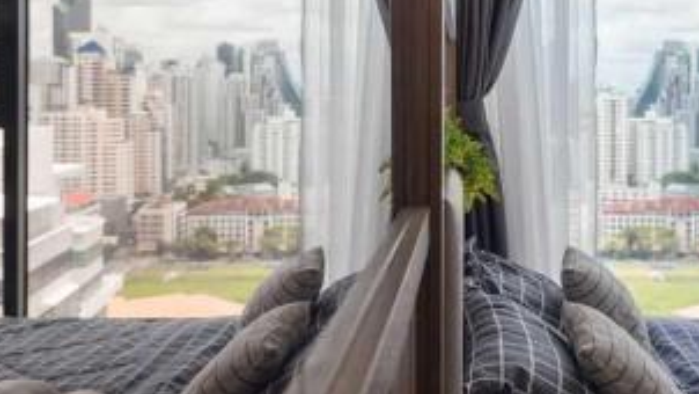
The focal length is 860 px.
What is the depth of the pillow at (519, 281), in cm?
188.5
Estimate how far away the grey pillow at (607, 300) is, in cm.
182.7
